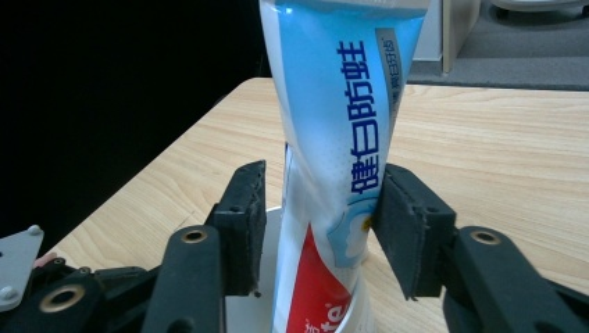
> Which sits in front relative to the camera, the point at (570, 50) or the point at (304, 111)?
point at (304, 111)
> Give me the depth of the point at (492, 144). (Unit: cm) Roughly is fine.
26
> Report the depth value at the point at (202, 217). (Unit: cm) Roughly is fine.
32
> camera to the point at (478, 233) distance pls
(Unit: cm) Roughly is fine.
7
